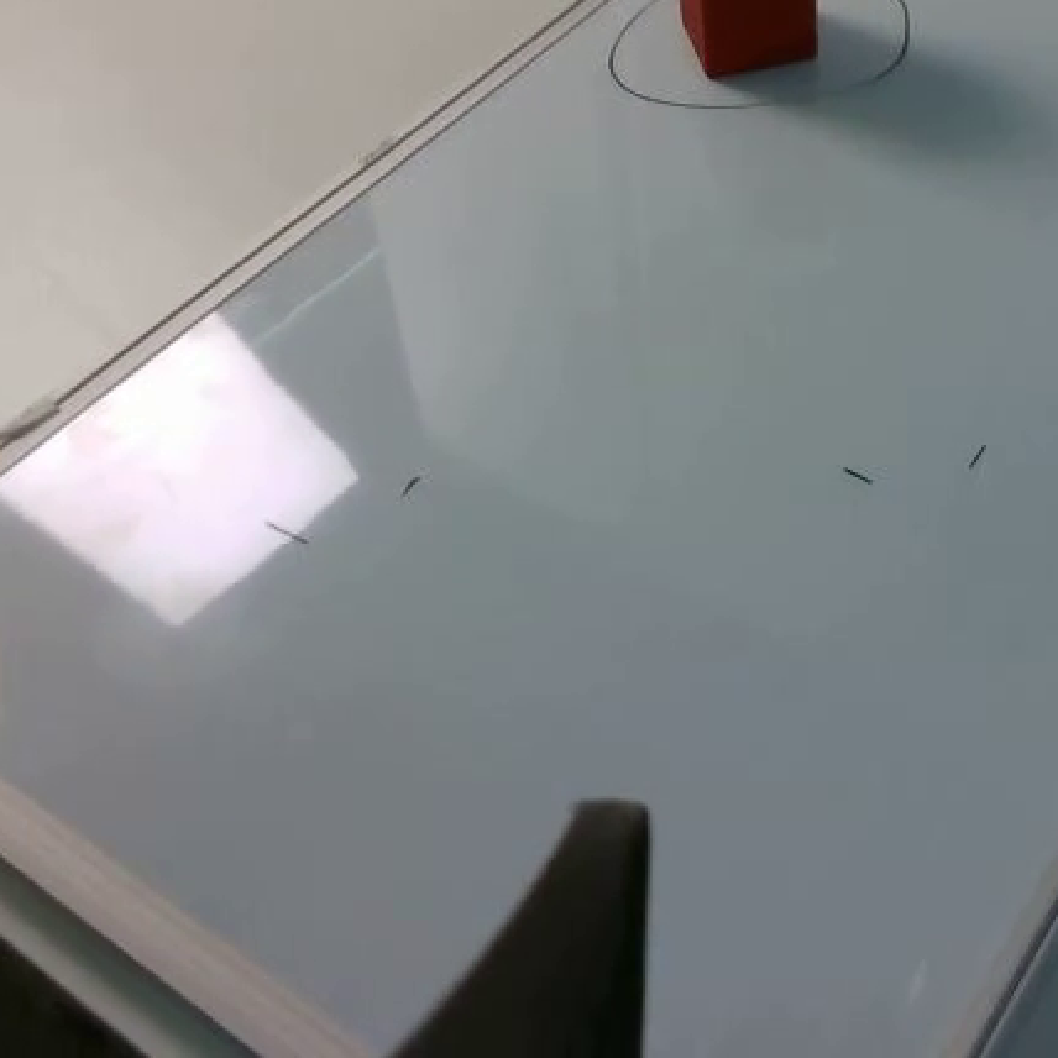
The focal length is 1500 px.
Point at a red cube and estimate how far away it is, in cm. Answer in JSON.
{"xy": [755, 18], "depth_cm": 63.9}
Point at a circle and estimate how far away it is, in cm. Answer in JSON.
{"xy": [866, 30], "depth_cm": 67.8}
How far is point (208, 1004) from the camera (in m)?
0.39
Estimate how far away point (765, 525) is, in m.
0.49
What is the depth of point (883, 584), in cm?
47.1
